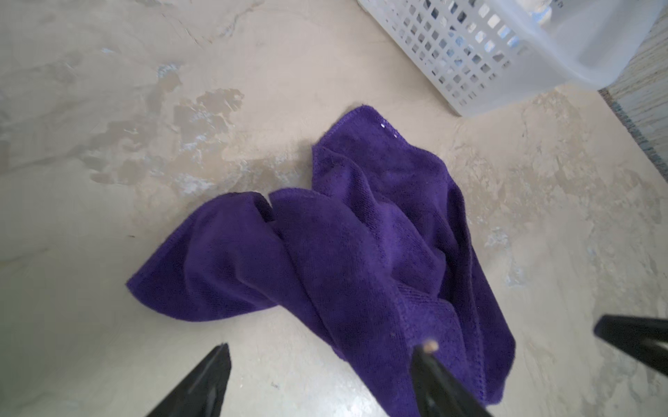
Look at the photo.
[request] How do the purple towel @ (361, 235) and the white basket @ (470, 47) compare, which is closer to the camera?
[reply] the purple towel
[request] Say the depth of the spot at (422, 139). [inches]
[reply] 9.7 in
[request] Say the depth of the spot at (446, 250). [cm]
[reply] 19.1 cm
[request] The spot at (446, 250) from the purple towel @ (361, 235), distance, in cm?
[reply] 10.2 cm
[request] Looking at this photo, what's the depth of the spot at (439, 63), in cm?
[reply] 23.3 cm
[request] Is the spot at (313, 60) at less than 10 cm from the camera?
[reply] no
